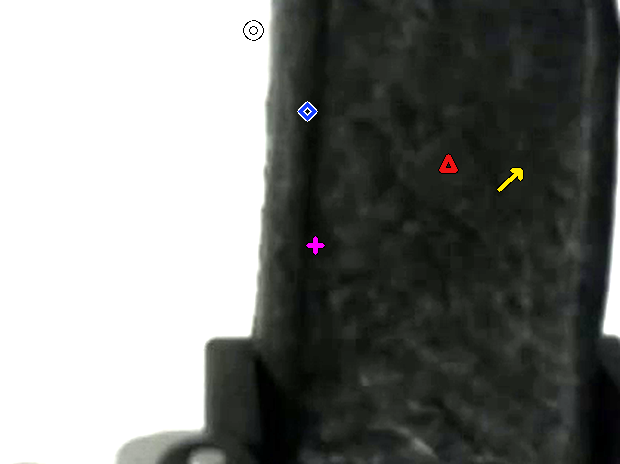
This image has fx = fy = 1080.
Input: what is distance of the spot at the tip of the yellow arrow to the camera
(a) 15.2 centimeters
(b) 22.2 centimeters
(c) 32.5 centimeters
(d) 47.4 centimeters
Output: a
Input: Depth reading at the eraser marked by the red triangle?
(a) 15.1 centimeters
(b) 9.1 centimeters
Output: a
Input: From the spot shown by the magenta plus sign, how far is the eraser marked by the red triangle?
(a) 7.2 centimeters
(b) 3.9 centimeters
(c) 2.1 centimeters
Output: c
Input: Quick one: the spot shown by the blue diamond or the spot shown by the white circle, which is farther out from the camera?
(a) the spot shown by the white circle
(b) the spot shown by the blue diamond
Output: a
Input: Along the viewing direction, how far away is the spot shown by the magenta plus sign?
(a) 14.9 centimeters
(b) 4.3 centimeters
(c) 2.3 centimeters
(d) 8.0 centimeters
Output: a
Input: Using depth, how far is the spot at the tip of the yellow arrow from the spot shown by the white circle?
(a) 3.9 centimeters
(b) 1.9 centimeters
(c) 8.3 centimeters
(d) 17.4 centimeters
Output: d
